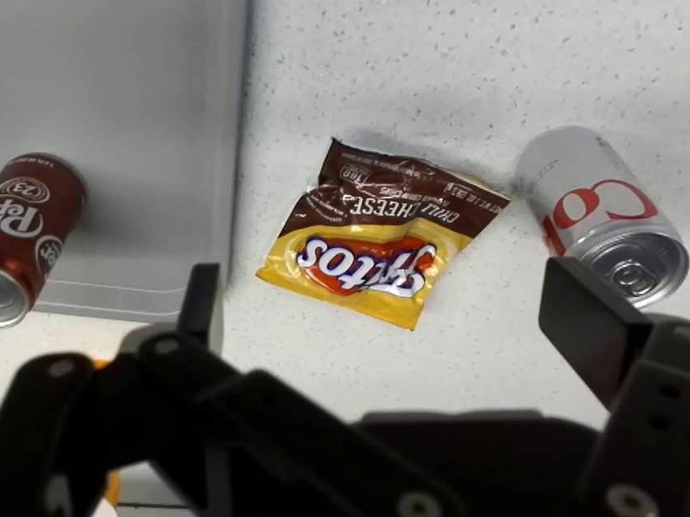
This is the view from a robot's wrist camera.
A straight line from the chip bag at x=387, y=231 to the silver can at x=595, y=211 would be 120 mm long.
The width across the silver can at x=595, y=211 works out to 52 mm.
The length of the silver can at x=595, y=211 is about 114 mm.
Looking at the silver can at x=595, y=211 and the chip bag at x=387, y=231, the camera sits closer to the silver can.
